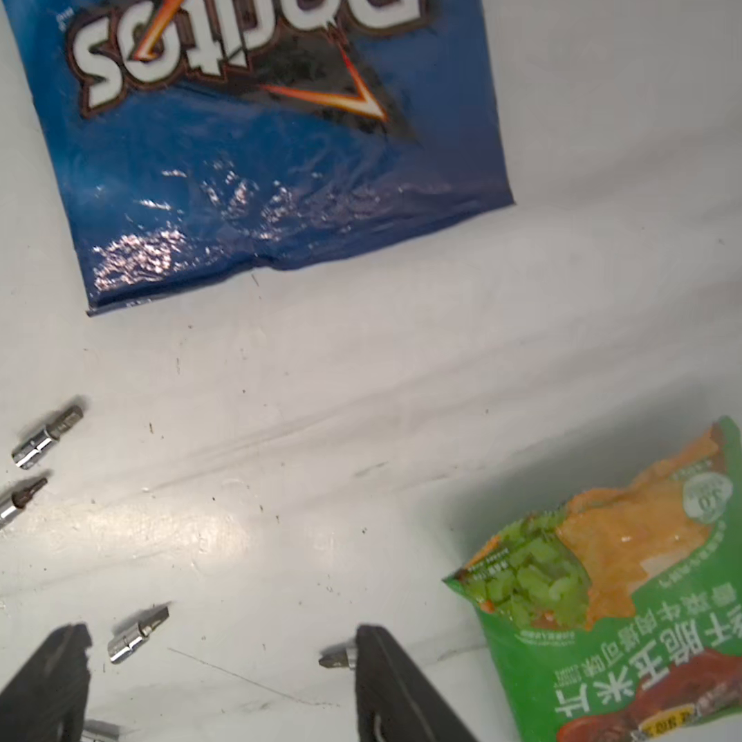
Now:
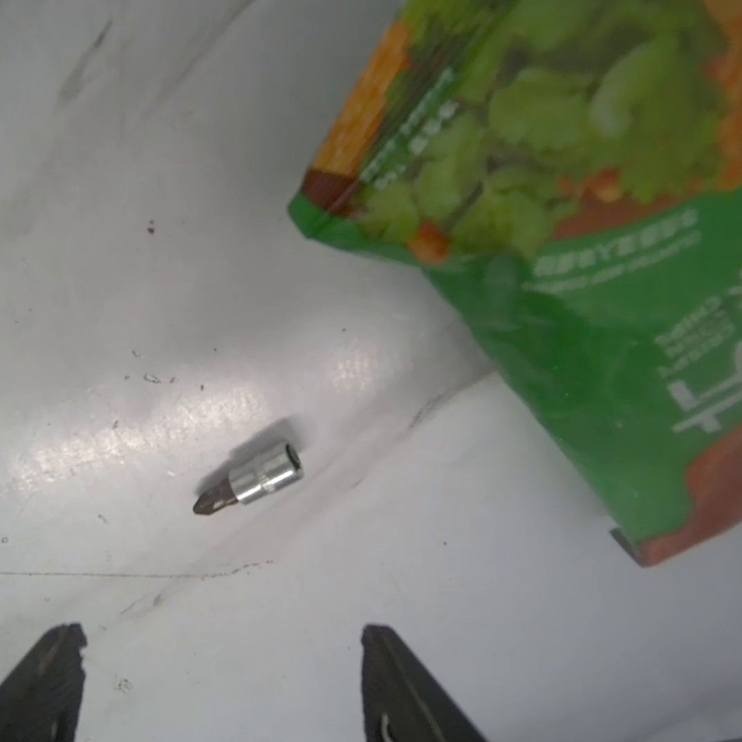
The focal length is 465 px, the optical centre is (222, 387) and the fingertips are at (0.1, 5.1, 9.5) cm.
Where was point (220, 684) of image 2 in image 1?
out of view
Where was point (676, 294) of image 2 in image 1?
[564, 659]
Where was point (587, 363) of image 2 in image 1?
[528, 670]
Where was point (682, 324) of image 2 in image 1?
[564, 670]
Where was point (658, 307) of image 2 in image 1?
[557, 661]
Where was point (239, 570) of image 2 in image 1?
[319, 704]
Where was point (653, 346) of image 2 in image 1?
[553, 674]
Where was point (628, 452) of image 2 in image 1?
[534, 713]
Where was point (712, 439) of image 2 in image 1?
[568, 720]
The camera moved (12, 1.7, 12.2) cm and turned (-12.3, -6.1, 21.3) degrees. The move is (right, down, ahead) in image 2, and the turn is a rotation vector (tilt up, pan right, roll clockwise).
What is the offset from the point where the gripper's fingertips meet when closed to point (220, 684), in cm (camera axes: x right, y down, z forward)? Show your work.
Match in image 1: out of view, so can't triangulate
Estimated depth ≈ 17.2 cm
Right of the camera ≈ -0.1 cm
Down from the camera ≈ 10.2 cm
Offset = (right, down, depth) − fingertips = (-0.1, 10.2, 17.2) − (0.1, 5.1, 9.5) = (-0.2, 5.1, 7.7) cm
Between the fingers? no
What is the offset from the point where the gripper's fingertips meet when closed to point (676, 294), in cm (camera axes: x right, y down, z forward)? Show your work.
Match in image 1: (564, 659)
Lens distortion: small, but non-square pixels can throw off triangulation
Estimated depth ≈ 7.6 cm
Right of the camera = (x − centre x) × depth / focal length = (676 − 222) × 7.6 / 465 = 7.4 cm
Down from the camera = (y − centre y) × depth / focal length = (294 − 387) × 7.6 / 465 = -1.5 cm
Offset = (right, down, depth) − fingertips = (7.4, -1.5, 7.6) − (0.1, 5.1, 9.5) = (7.3, -6.6, -1.9) cm
Between the fingers? no
